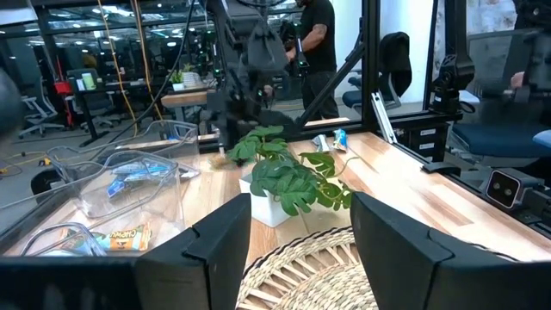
Distance, please: fingertips to the potted sprig at (287, 185).
[a] 0.070m
[b] 0.223m
[c] 0.125m
[d] 0.039m
b
